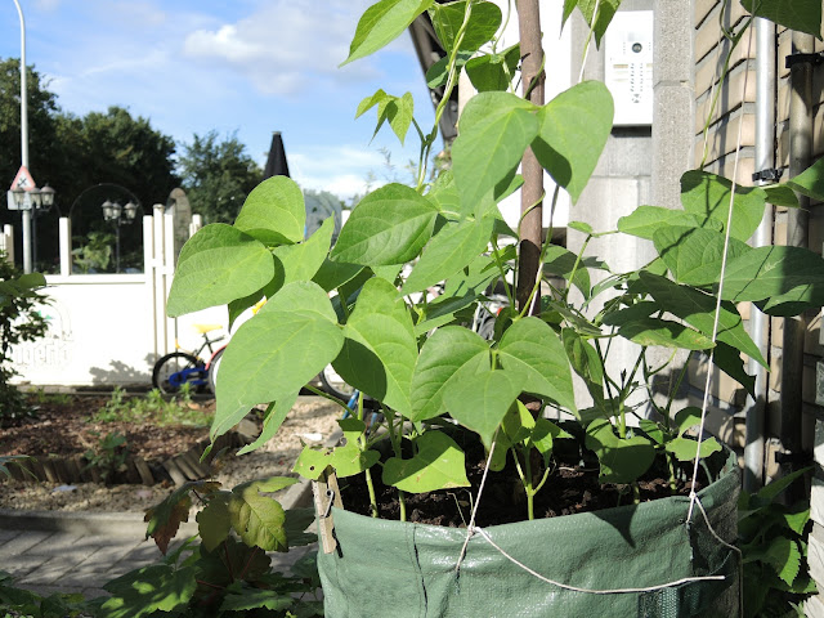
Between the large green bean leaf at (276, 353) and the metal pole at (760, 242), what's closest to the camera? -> large green bean leaf
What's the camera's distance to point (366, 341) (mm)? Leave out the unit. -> 996
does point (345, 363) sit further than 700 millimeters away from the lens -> Yes
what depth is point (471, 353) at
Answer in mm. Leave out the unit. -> 966
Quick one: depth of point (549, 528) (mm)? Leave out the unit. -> 996
